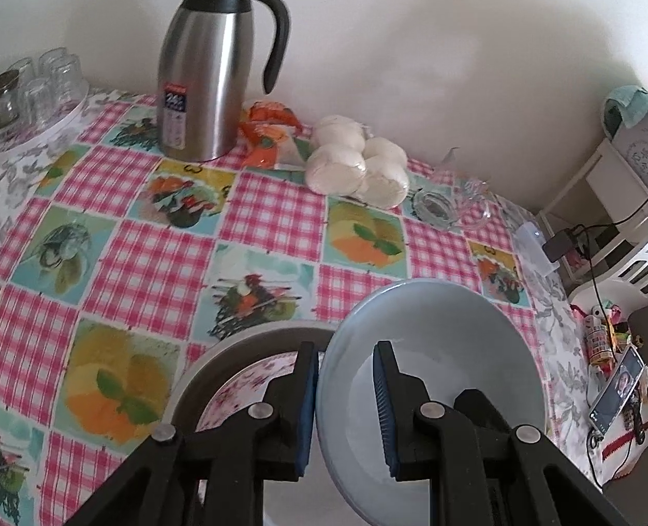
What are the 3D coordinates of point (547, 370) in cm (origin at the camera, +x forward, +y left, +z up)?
(39.3, -35.4, -17.1)

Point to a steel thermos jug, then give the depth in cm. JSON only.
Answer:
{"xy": [211, 70], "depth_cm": 31.4}

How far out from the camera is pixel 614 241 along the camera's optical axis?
45.5 cm

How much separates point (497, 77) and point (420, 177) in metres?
0.261

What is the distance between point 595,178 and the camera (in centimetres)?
51.4

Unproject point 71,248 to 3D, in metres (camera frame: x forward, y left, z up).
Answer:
(0.281, 0.293, 0.018)

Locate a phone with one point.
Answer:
(615, 390)

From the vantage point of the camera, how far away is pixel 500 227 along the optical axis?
558 millimetres

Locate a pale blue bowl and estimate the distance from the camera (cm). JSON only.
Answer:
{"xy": [449, 354], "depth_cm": 15.3}

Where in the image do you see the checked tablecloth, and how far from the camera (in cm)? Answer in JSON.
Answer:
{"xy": [138, 251], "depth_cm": 31.2}

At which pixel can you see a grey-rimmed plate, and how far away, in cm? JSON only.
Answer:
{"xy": [221, 346], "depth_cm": 23.3}

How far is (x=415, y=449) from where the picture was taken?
0.067m

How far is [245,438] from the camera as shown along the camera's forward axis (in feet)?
0.222

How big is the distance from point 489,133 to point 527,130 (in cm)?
9.3

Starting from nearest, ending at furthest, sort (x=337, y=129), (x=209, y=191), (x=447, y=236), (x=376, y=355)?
(x=376, y=355) → (x=209, y=191) → (x=337, y=129) → (x=447, y=236)

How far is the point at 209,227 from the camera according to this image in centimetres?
35.8

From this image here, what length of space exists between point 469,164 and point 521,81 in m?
0.230

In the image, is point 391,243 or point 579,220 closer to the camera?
point 391,243

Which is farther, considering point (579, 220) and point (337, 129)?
point (579, 220)

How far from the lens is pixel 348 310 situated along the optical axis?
0.355 m

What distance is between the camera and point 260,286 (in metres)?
0.337

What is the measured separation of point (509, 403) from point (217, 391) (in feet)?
0.639

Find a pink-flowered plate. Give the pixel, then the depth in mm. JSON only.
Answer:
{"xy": [242, 380], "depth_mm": 227}
